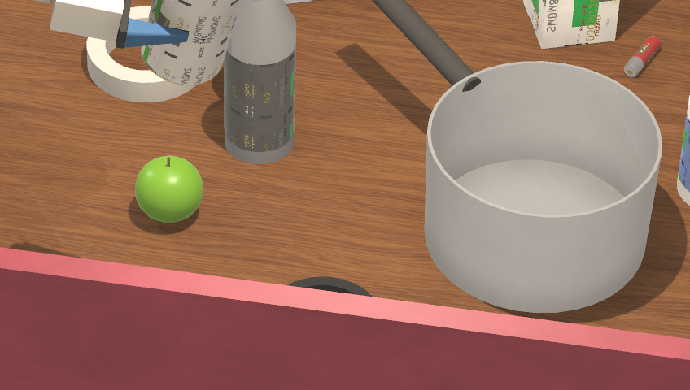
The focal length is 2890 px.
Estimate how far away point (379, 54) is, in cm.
270.5
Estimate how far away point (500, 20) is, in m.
2.747
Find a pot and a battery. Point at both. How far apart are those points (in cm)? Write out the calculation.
Pot: at (534, 166), depth ≈ 259.0 cm
Battery: at (642, 56), depth ≈ 269.2 cm
Gap across the image ≈ 15.0 cm
Depth gap = 269.2 - 259.0 = 10.2 cm
Total distance = √(gap across the image² + depth gap²) = √(15.0² + 10.2²) = 18.1 cm
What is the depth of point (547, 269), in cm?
242.3
